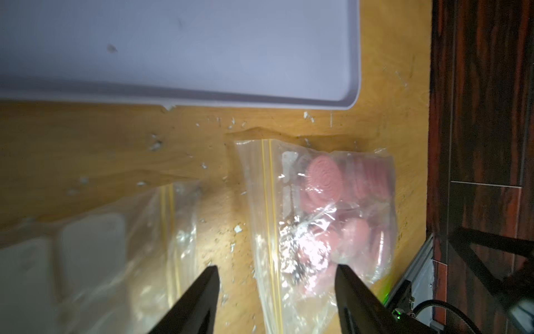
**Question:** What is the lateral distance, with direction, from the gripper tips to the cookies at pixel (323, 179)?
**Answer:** Right 4.4 centimetres

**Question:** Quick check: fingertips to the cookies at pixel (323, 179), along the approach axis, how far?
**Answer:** 8.1 centimetres

